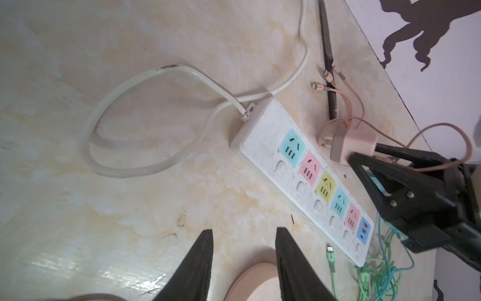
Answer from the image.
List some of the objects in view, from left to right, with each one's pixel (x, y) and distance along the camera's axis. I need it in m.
1. pink round object: [260, 282], 0.187 m
2. white power strip: [271, 141], 0.197 m
3. green usb cable: [331, 257], 0.281 m
4. green usb cable: [363, 275], 0.317 m
5. teal cable: [382, 280], 0.333 m

